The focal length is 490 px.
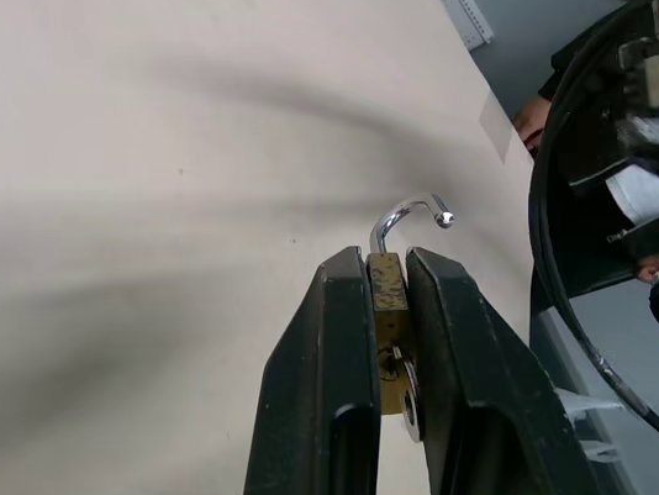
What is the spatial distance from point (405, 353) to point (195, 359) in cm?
8.3

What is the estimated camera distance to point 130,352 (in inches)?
5.21

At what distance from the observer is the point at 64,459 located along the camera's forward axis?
0.367 feet

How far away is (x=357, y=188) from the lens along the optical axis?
0.26 m

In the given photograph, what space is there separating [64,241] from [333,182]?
0.467ft

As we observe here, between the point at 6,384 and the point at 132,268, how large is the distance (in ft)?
0.14

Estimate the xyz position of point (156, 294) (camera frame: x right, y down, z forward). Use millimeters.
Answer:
(-51, 14, 145)

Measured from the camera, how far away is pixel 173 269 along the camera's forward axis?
0.15 m

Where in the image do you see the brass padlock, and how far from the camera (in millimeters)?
(386, 305), 86 millimeters

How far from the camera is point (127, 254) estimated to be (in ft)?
0.47

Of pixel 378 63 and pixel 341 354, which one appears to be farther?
pixel 378 63

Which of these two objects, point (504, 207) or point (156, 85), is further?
point (504, 207)

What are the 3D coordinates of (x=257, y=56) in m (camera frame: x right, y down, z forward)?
(-0.035, -0.094, 0.237)

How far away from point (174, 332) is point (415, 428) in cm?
9.0

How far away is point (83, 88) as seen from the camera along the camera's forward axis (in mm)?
152

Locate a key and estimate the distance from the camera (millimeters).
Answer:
(407, 395), 82 millimeters

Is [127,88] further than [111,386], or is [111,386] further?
[127,88]

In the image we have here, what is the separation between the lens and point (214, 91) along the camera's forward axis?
7.92 inches

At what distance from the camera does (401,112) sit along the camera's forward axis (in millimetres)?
350
